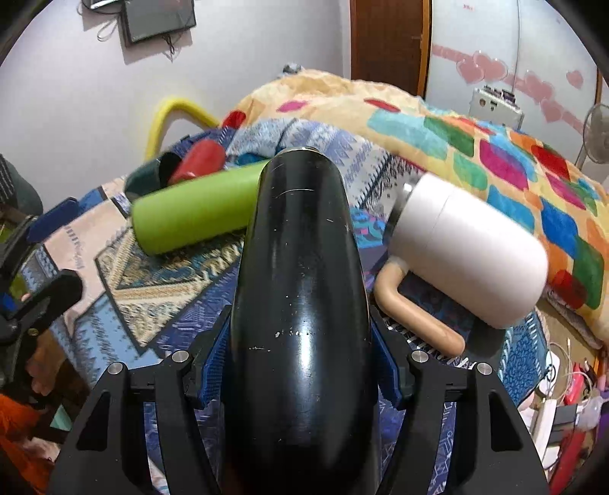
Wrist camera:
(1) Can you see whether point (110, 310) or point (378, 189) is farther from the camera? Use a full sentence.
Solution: For point (110, 310) versus point (378, 189), the deeper object is point (378, 189).
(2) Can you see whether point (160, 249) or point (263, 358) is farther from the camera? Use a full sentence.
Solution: For point (160, 249) versus point (263, 358), the deeper object is point (160, 249).
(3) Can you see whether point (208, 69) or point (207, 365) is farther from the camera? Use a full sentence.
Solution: For point (208, 69) versus point (207, 365), the deeper object is point (208, 69).
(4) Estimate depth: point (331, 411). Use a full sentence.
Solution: The depth of point (331, 411) is 5.8 centimetres.
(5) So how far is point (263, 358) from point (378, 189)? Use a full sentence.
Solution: Going straight from point (263, 358) to point (378, 189) covers 40.8 centimetres.
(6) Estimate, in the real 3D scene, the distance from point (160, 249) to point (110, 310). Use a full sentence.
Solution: A straight line from point (160, 249) to point (110, 310) would be 9.0 centimetres long.
